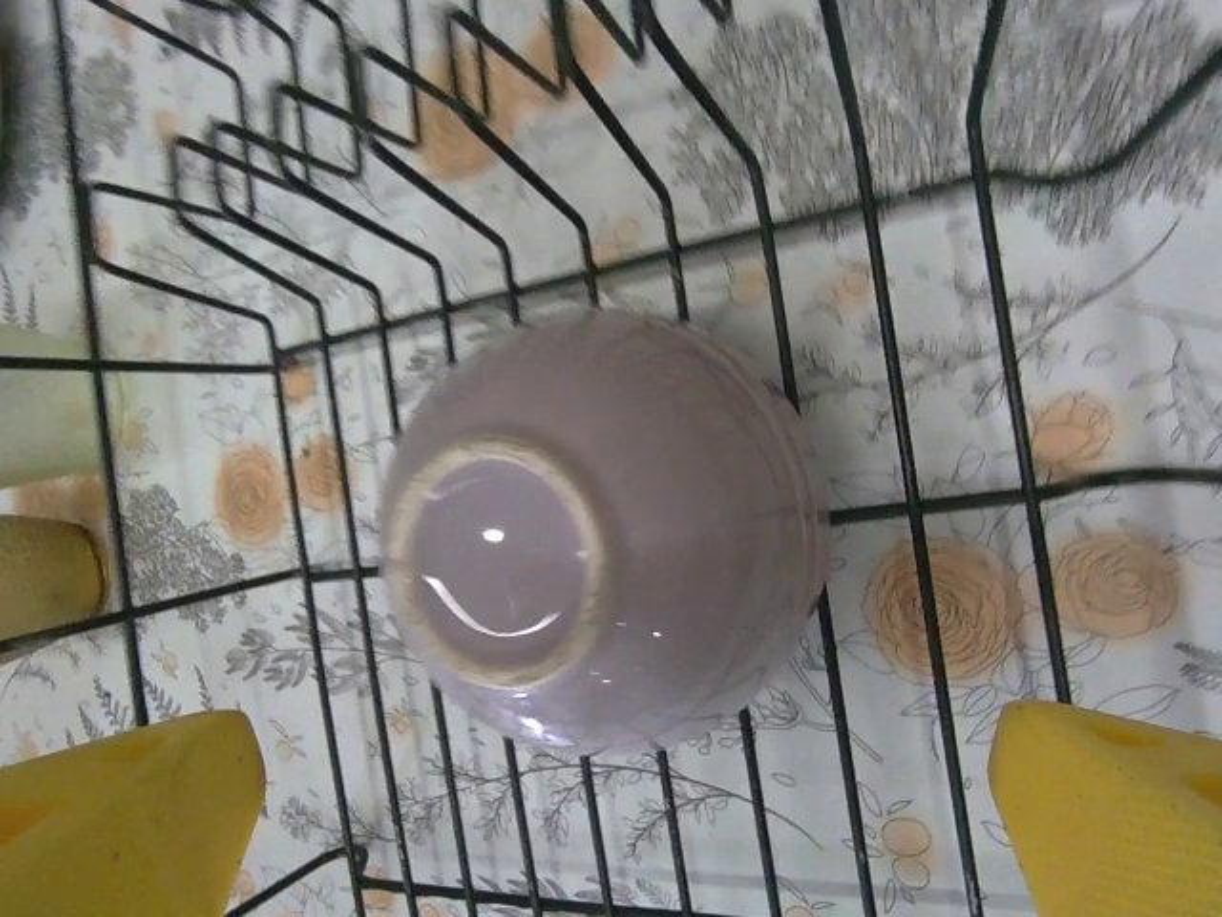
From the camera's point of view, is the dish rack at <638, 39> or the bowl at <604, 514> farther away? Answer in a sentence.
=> Between the bowl at <604, 514> and the dish rack at <638, 39>, the greater distance from the camera belongs to the dish rack.
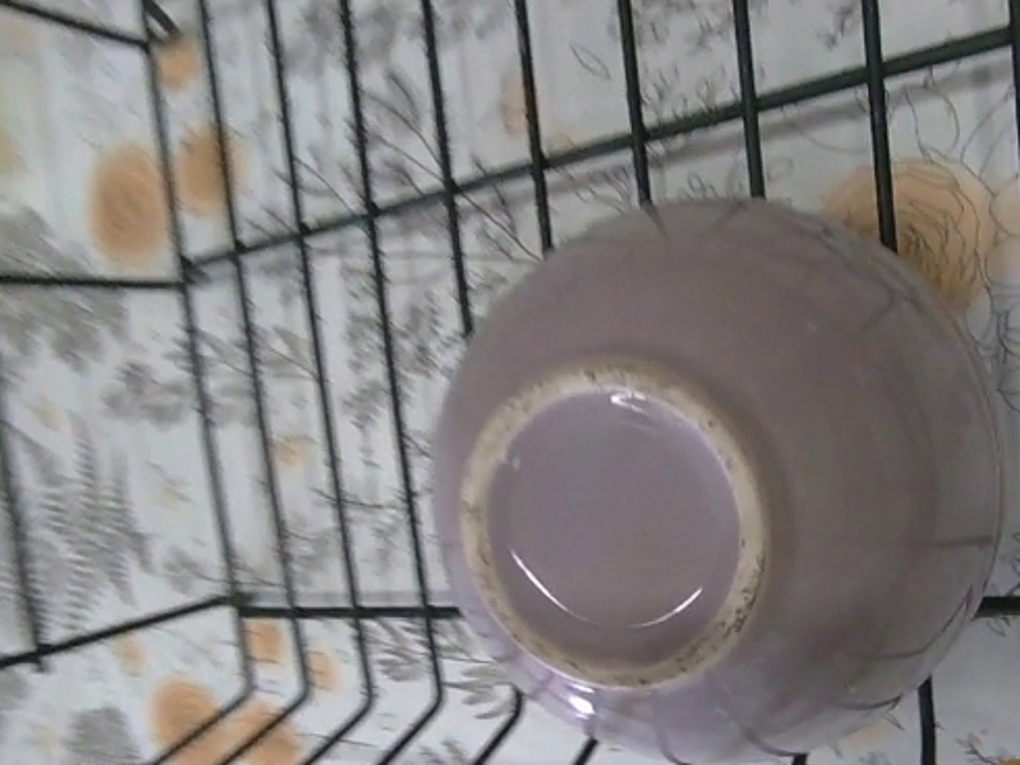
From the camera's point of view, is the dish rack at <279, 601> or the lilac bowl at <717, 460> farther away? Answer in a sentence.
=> Between the lilac bowl at <717, 460> and the dish rack at <279, 601>, the greater distance from the camera belongs to the dish rack.
